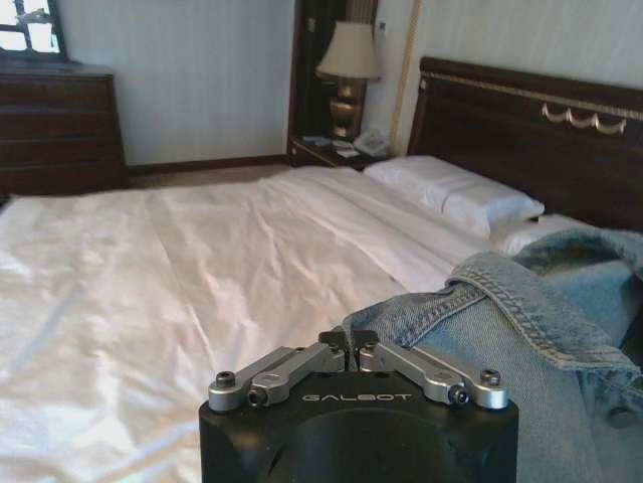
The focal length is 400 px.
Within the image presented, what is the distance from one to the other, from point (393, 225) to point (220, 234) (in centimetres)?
61.7

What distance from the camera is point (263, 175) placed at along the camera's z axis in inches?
144.27

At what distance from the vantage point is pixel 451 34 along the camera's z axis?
216.5 centimetres

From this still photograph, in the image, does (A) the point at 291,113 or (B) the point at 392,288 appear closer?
(B) the point at 392,288

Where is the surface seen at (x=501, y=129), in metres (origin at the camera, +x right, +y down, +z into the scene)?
(0.888, -0.582, 1.965)

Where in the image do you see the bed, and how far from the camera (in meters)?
[152, 262], 1.158 meters

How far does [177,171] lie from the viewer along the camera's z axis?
353.1 cm

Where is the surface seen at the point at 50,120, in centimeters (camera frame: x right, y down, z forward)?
(-176.1, -81.3, 253.5)

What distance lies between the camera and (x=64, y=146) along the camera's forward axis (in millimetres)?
2637

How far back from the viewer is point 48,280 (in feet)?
3.413

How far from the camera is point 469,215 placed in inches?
69.12

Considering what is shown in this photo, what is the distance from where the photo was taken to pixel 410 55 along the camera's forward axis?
2441 millimetres

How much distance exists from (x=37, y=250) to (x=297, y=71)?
300.6 centimetres

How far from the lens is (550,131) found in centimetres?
176.5

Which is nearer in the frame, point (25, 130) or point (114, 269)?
point (114, 269)

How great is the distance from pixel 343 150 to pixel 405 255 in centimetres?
145.0

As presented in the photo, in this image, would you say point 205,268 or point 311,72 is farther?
point 311,72

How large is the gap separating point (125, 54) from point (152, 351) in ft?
9.675
